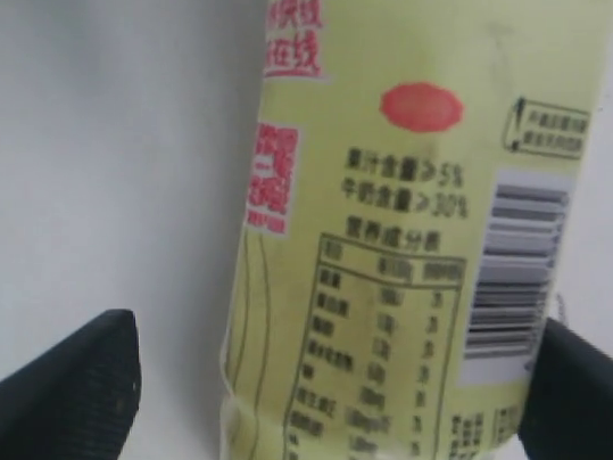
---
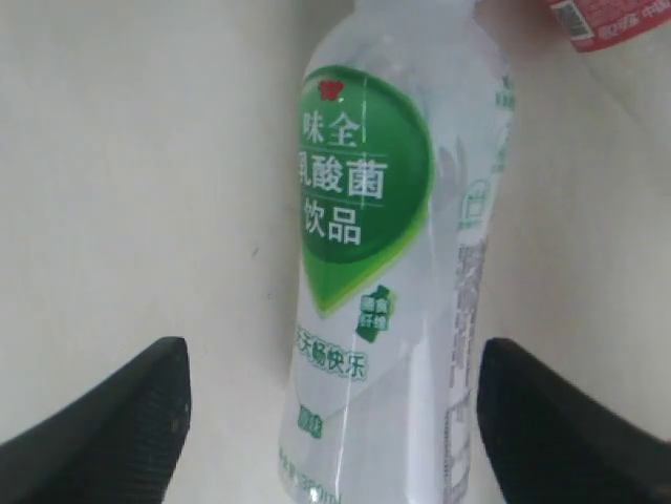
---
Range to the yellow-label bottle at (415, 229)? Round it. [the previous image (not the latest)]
8 centimetres
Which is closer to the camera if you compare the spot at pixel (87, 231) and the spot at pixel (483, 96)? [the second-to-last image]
the spot at pixel (483, 96)
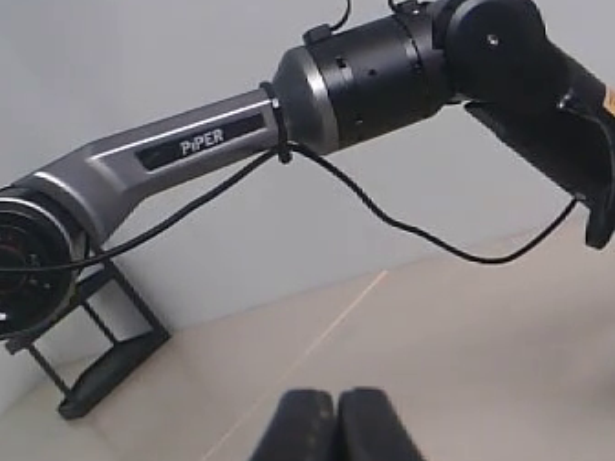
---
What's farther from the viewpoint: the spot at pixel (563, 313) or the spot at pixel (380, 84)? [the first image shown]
the spot at pixel (563, 313)
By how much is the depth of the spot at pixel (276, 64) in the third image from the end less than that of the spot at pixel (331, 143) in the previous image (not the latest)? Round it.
4 centimetres
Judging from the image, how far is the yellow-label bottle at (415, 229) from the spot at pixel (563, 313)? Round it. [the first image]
9 centimetres
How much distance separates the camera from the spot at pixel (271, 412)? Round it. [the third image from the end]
10 centimetres
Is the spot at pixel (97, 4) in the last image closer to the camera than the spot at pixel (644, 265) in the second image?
no
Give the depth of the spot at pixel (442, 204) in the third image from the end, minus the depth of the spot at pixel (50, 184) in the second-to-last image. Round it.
-10 centimetres
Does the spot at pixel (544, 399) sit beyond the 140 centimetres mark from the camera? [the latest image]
no
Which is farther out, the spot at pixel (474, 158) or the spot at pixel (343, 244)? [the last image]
the spot at pixel (343, 244)
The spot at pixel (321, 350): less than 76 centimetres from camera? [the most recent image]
no
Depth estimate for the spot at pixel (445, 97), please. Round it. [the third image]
48 centimetres
